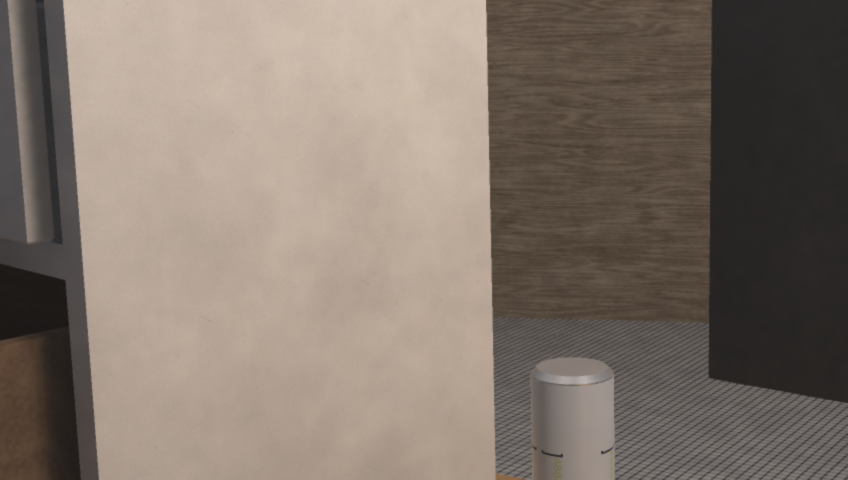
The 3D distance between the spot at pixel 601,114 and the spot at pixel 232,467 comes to 349 cm.
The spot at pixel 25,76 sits 55 cm from the camera.
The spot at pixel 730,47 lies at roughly 79 cm from the camera.
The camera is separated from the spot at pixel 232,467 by 61 cm.
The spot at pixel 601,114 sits 402 cm from the camera.
